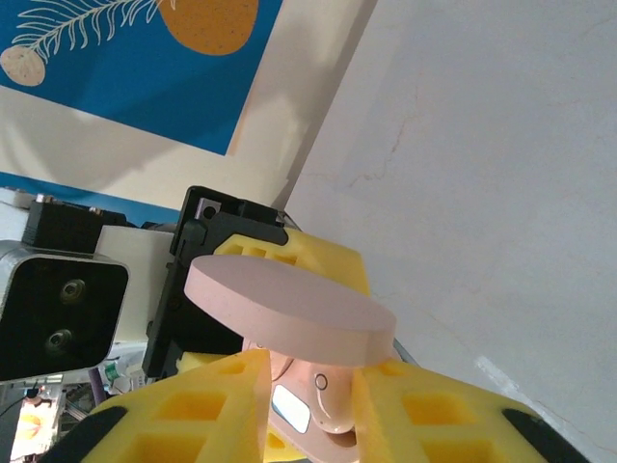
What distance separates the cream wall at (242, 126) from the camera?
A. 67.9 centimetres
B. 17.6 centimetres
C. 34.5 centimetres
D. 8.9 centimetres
A.

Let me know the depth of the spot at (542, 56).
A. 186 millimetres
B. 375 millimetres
B.

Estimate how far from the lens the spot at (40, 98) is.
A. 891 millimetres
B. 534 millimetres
B.

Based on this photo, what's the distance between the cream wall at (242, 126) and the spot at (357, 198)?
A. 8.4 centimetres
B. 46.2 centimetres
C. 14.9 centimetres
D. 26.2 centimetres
D.

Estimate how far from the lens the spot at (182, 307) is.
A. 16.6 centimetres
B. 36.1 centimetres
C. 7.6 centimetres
A.

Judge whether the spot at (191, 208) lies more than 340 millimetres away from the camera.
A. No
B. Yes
A.

